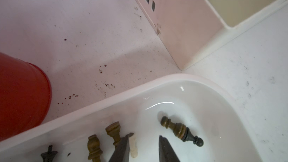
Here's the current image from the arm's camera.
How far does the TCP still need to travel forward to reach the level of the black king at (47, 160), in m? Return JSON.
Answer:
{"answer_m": 0.010}
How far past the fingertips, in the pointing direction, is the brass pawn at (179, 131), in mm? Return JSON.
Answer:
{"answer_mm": 29}
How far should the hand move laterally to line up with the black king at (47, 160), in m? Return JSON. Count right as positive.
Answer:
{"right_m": -0.098}
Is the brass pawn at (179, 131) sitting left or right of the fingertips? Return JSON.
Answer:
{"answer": "right"}
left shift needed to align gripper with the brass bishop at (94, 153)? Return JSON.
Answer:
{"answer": true}
